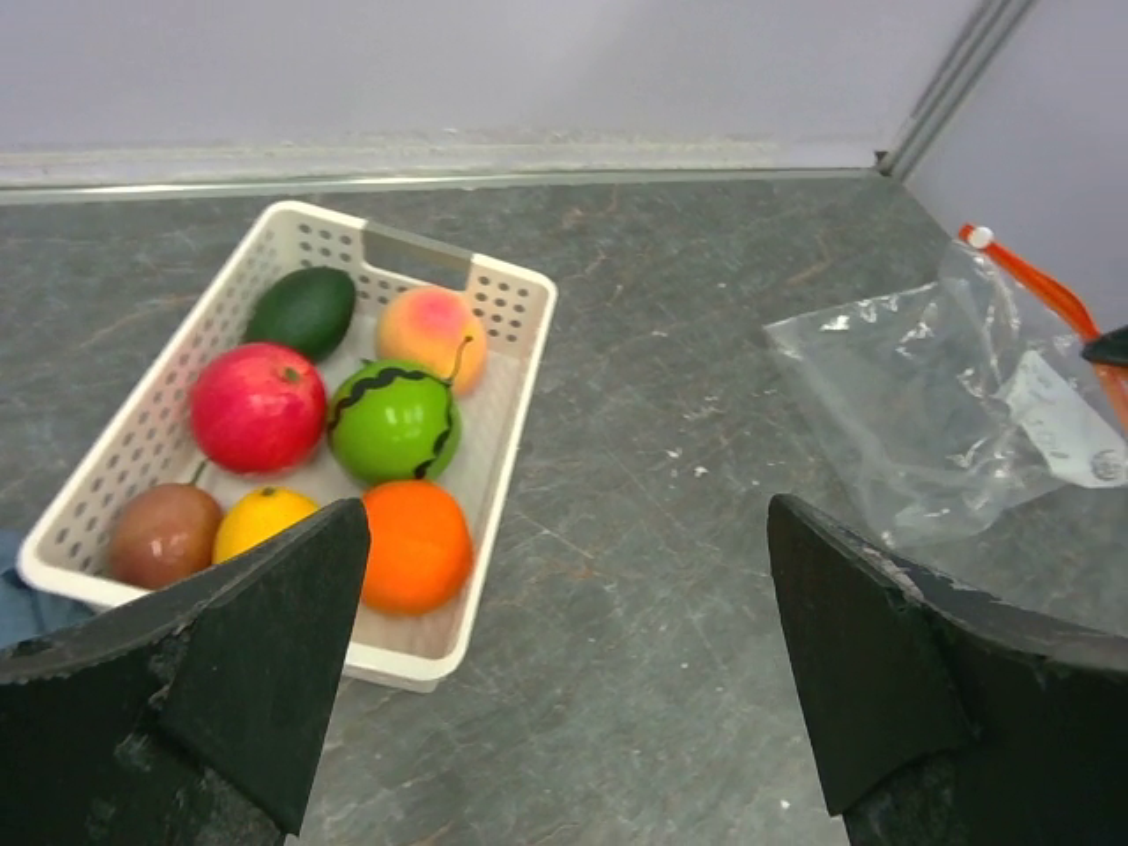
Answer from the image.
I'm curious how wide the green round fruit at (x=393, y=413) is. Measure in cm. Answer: 7.7 centimeters.
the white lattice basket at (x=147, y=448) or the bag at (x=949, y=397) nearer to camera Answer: The white lattice basket.
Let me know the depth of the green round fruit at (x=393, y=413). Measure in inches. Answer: 15.8 inches.
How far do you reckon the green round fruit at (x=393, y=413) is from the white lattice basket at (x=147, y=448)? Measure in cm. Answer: 13.9 centimeters.
